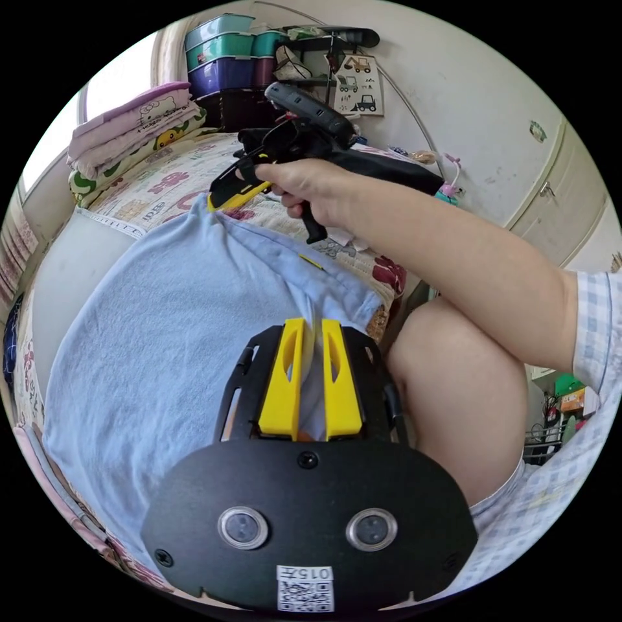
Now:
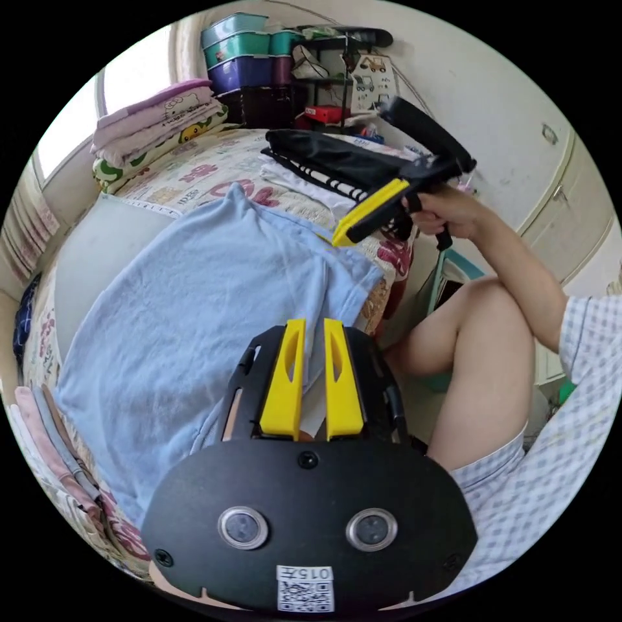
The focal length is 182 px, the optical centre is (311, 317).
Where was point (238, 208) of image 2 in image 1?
[204, 225]
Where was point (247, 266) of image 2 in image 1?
[212, 304]
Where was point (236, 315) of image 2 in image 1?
[202, 373]
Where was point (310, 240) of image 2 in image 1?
[291, 263]
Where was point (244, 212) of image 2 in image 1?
[210, 229]
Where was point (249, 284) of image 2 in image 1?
[214, 329]
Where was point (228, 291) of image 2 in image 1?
[190, 339]
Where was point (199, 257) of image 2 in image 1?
[157, 292]
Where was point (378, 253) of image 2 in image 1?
[373, 272]
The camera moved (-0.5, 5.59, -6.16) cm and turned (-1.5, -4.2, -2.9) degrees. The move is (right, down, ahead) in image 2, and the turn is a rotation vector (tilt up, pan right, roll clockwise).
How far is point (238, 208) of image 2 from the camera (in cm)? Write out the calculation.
Same point in image 1: (204, 225)
Lens distortion: too large to triangulate
Estimated depth ~ 34.5 cm
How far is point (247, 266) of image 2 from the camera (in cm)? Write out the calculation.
Same point in image 1: (212, 304)
Lens distortion: too large to triangulate
Estimated depth ~ 29.0 cm
